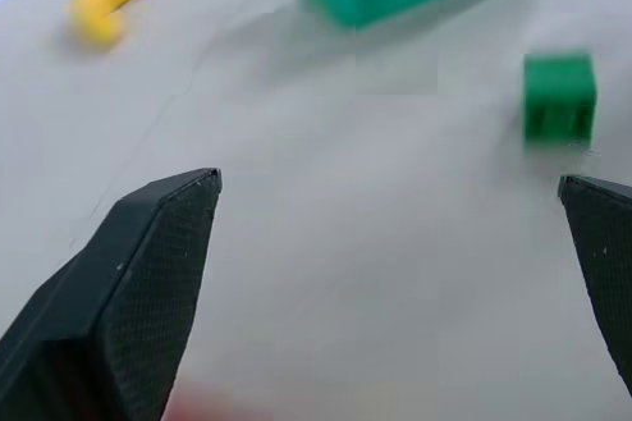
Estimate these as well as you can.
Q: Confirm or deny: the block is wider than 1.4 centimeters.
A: Yes
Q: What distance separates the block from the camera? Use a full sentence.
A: Seen from the camera, the block lies at a depth of 24.0 centimeters.
